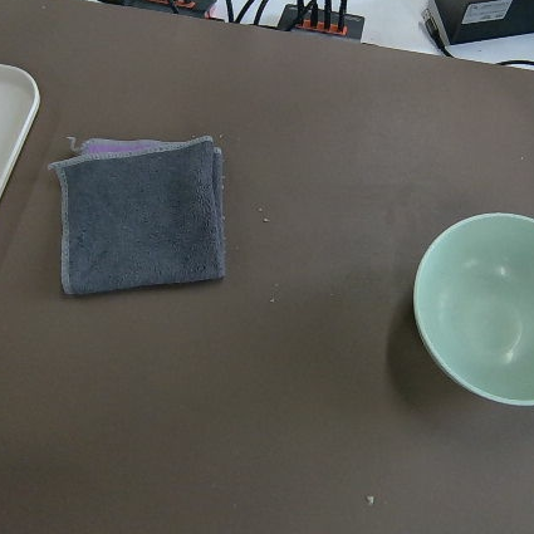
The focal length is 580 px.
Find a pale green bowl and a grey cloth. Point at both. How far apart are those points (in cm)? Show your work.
Pale green bowl: at (509, 298), depth ≈ 44.3 cm
Grey cloth: at (141, 207), depth ≈ 46.4 cm
Offset in the image plane ≈ 29.5 cm
Depth offset = 46.4 - 44.3 = 2.1 cm
Straight-line distance = √(offset in the image plane² + depth offset²) = √(29.5² + 2.1²) = 29.6 cm
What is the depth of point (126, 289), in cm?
44.8
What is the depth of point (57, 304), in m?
0.443
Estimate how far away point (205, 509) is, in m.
0.394
